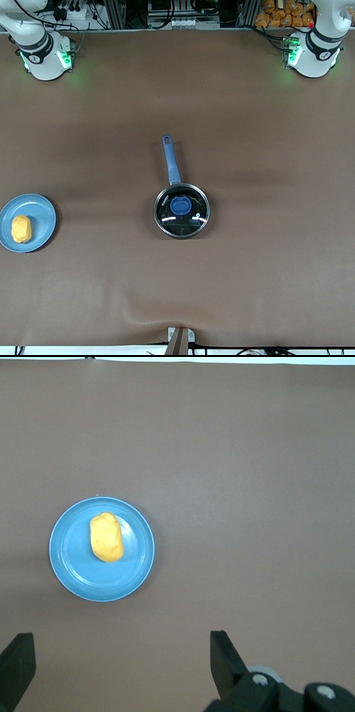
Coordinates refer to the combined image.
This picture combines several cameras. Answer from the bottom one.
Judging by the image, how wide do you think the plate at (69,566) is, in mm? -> 199 millimeters.
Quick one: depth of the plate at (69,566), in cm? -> 57.0 centimeters.
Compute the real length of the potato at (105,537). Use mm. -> 89 millimeters.
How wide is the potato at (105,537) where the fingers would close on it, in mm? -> 55 millimeters.
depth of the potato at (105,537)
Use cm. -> 53.6 centimeters.
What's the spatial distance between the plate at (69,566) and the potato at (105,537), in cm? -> 9.8 centimeters.
